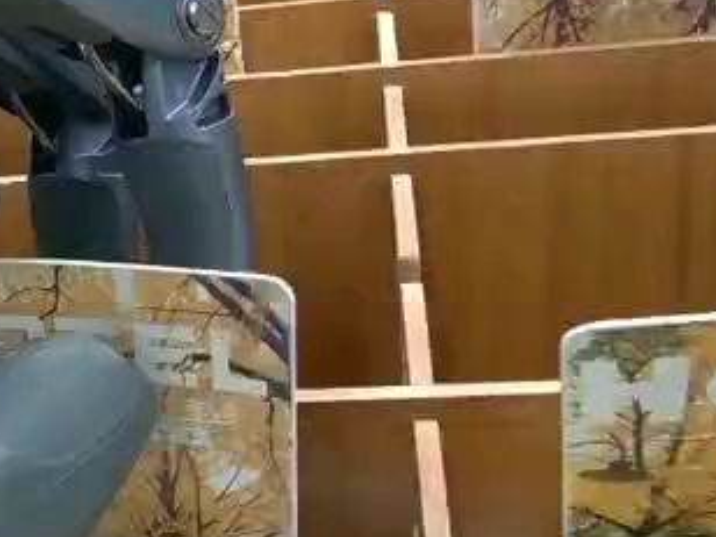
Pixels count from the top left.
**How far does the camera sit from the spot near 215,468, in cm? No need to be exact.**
12 centimeters.

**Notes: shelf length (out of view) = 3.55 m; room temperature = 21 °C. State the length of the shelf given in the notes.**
3.55 m

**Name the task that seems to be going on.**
Placing or picking up picture cards

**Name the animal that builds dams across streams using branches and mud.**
The beaver

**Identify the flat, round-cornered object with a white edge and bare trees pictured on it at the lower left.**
It is a card with a printed picture of trees.

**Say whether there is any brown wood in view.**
Yes, there is.

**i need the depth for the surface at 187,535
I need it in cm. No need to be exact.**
13 centimeters.

